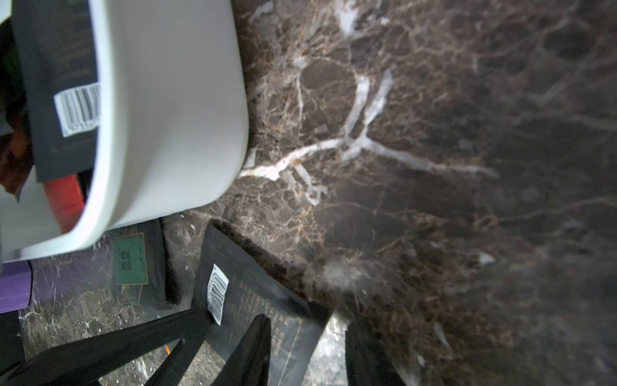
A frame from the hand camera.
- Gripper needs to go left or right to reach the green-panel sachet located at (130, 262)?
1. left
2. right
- 1
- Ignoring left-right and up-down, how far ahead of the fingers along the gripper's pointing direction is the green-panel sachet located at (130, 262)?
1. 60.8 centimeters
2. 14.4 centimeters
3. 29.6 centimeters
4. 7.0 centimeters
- 4
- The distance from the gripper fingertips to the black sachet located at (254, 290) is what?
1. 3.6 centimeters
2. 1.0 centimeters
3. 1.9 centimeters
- 1
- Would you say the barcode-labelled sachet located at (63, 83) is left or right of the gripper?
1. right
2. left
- 2
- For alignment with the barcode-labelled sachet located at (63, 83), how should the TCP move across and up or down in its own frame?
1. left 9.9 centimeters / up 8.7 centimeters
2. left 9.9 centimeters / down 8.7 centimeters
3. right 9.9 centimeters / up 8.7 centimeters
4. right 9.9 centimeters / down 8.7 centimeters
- 1
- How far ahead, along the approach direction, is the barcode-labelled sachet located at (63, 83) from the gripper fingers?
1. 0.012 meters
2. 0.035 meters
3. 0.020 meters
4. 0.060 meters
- 2
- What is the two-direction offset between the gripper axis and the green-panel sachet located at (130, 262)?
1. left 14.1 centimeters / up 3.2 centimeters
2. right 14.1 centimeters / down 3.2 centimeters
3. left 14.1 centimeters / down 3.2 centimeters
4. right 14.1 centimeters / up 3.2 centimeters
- 3
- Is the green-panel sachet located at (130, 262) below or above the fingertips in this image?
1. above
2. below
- 1
